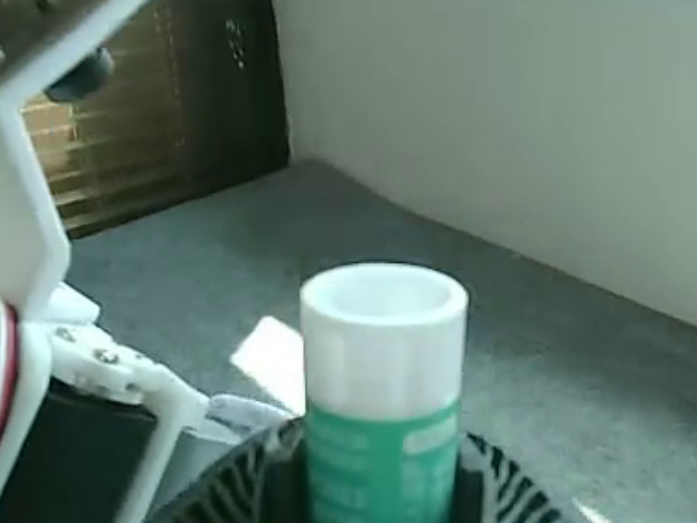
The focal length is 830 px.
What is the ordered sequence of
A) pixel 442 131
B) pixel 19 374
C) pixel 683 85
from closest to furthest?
pixel 19 374 < pixel 683 85 < pixel 442 131

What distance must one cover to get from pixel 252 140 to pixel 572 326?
407mm

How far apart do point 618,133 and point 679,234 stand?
7.7 centimetres

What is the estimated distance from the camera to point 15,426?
0.145m

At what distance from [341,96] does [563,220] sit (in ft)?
0.827

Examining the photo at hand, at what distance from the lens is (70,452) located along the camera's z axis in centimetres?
15.8

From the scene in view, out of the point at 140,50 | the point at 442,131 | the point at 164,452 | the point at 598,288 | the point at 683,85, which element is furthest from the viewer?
the point at 140,50

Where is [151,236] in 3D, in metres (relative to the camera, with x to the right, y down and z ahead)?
(-0.165, -0.021, 0.717)

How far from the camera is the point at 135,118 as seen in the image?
2.496 feet

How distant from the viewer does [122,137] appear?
759 millimetres

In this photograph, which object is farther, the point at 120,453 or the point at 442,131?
the point at 442,131

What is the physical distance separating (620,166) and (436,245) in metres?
0.172

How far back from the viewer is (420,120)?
0.677m

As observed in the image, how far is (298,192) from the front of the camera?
77.6cm

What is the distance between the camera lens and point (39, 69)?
14.2 centimetres

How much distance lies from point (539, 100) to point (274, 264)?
0.237 meters

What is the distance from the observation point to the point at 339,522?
0.365ft

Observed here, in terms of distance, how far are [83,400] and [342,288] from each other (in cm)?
7.1

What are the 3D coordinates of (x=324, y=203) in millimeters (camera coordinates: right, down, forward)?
(-21, -52, 750)

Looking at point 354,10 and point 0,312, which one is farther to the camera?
point 354,10

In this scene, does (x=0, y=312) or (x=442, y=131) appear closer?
(x=0, y=312)

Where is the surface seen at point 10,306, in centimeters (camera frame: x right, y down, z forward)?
(-5.9, 0.8, 15.3)

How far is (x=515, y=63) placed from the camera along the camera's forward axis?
0.579 m
